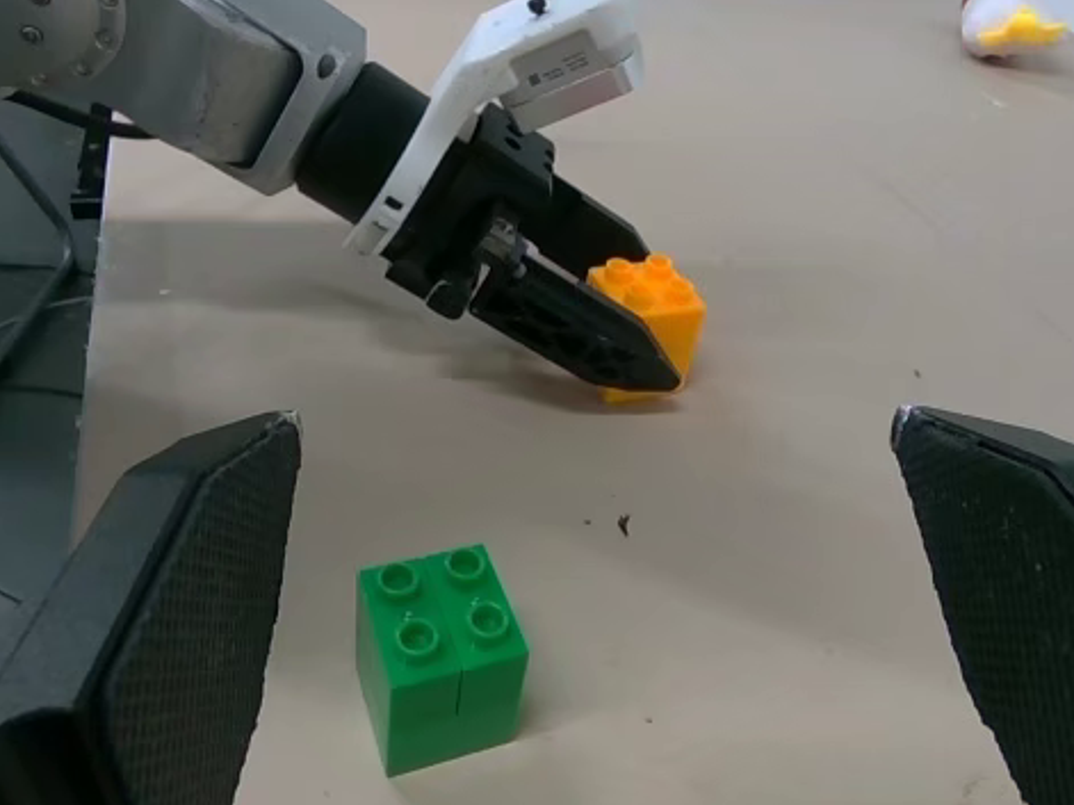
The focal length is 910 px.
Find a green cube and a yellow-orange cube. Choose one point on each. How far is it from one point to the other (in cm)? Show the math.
Green cube: pixel (445, 657), depth ≈ 18.5 cm
Yellow-orange cube: pixel (657, 302), depth ≈ 30.0 cm
Gap in the image plane ≈ 9.9 cm
Depth gap = 30.0 - 18.5 = 11.5 cm
Straight-line distance = √(gap in the image plane² + depth gap²) = √(9.9² + 11.5²) = 15.2 cm
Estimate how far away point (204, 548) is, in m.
0.072
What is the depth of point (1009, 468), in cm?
7.9
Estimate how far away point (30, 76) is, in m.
0.236
